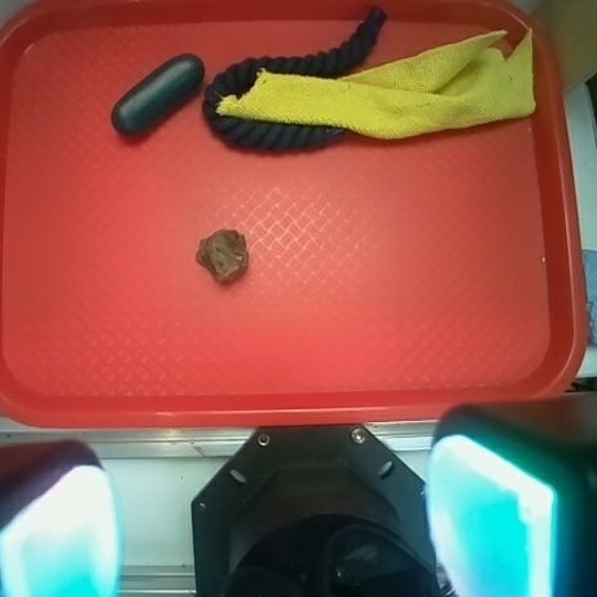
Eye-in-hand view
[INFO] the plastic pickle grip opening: 0.027 m.
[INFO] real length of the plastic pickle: 0.074 m.
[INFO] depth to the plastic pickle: 0.278 m.
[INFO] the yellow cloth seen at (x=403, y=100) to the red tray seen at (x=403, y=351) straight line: 0.167 m.
